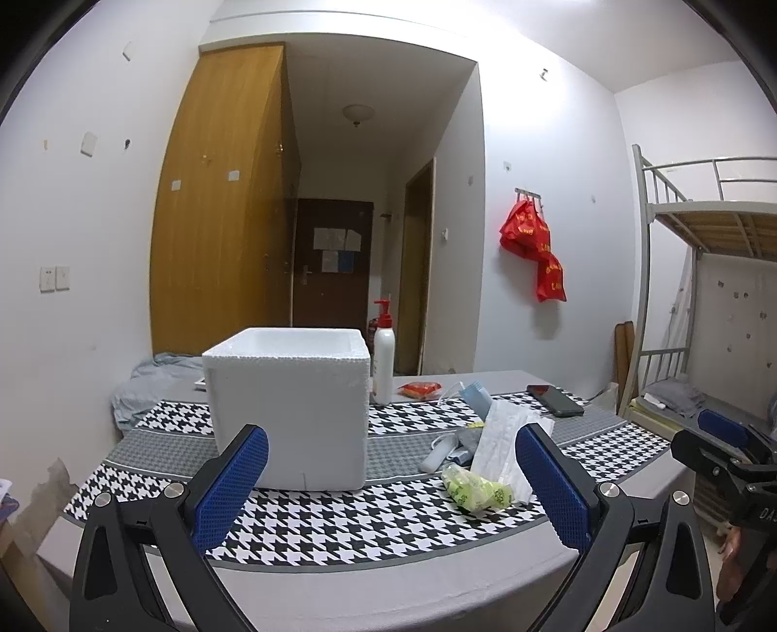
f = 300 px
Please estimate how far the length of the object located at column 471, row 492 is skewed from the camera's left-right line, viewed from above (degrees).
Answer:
46
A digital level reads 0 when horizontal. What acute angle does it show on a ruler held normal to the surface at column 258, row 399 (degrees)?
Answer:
1
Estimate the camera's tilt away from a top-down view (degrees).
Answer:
83
